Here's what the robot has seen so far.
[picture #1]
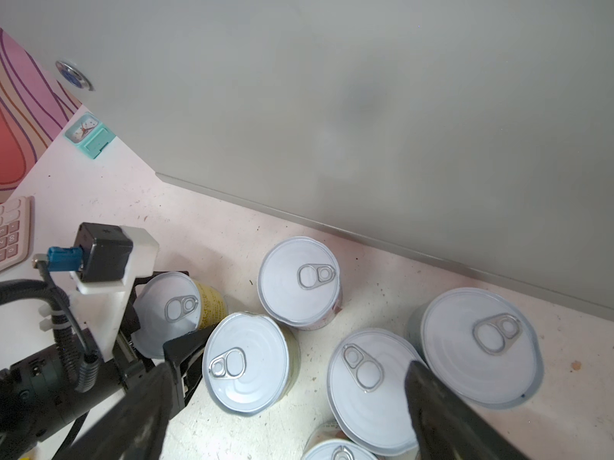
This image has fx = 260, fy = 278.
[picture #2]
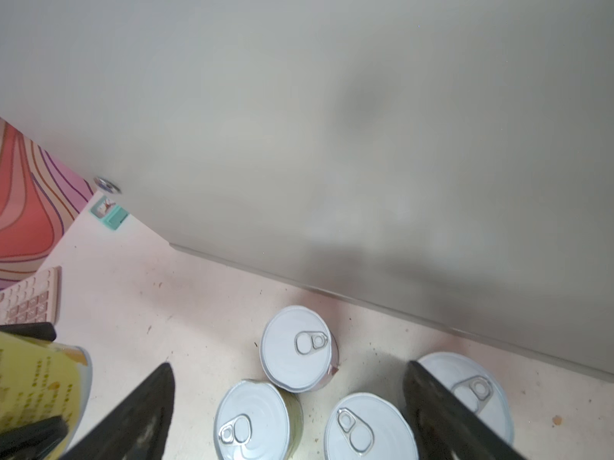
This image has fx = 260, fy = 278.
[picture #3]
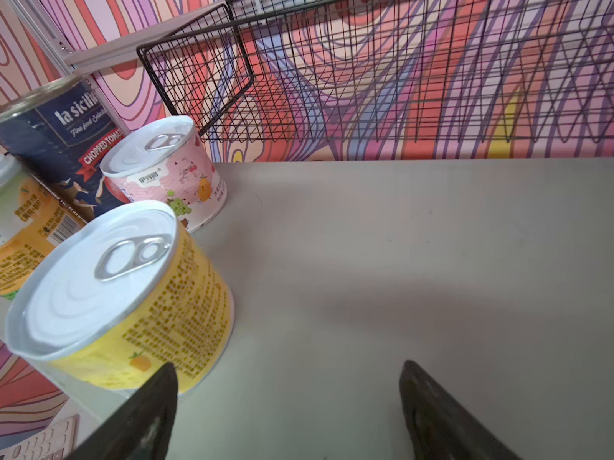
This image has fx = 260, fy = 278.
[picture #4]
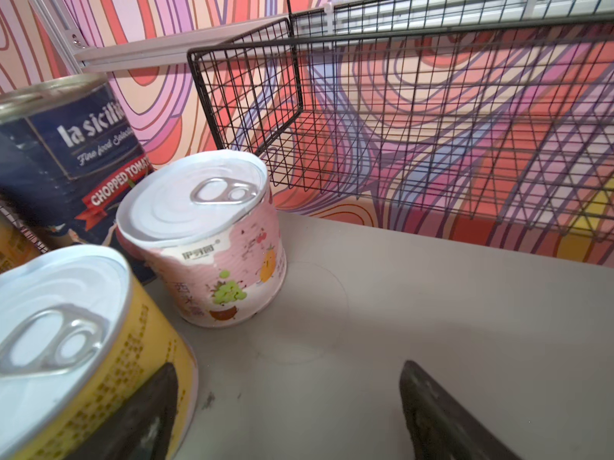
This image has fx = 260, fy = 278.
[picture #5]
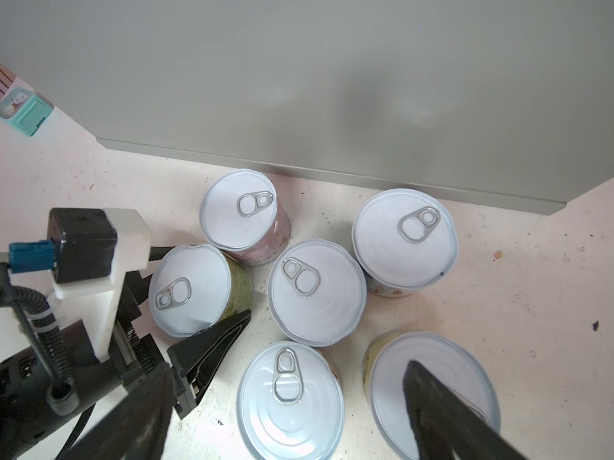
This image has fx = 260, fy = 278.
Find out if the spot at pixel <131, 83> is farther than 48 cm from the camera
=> no
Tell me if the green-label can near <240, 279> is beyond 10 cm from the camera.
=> yes
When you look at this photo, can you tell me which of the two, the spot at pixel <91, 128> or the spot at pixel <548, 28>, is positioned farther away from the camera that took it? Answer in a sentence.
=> The spot at pixel <91, 128> is further away.
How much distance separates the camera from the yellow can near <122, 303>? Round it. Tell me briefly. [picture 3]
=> About 9 cm.
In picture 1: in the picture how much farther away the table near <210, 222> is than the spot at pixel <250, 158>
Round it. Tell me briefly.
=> By about 11 cm.
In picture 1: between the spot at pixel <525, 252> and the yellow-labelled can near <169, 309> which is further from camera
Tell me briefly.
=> Farther: the yellow-labelled can near <169, 309>
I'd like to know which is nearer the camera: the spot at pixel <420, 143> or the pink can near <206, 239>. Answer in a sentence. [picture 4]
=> The pink can near <206, 239> is nearer the lens.
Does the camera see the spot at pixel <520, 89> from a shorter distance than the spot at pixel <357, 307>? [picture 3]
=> no
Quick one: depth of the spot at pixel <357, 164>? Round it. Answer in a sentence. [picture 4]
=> It's about 38 cm away.
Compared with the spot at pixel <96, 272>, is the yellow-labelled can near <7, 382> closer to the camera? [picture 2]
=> yes
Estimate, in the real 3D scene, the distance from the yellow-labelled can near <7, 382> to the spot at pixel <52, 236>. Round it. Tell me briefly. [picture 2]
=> ~60 cm
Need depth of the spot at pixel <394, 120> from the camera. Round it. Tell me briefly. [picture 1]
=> About 14 cm.
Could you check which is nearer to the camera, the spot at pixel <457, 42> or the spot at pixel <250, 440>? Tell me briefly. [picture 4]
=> The spot at pixel <250, 440>.
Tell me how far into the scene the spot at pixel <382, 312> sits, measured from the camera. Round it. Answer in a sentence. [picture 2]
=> That's 32 cm.
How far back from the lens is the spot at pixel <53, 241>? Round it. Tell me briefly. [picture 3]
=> Approximately 18 cm.
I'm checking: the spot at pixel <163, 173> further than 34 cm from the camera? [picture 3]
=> no
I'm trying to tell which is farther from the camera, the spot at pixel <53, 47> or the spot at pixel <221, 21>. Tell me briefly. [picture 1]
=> Looks like the spot at pixel <53, 47>.
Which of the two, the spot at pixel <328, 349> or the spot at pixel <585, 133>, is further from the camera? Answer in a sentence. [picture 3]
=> That's the spot at pixel <585, 133>.
